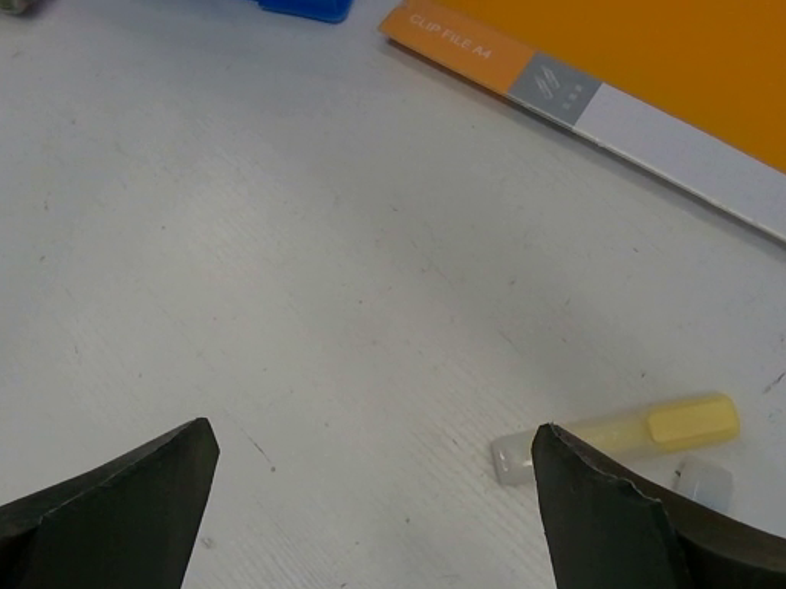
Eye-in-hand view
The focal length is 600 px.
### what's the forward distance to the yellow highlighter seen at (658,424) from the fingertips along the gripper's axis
Approx. 7.8 cm.

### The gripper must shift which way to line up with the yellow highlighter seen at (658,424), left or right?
Right.

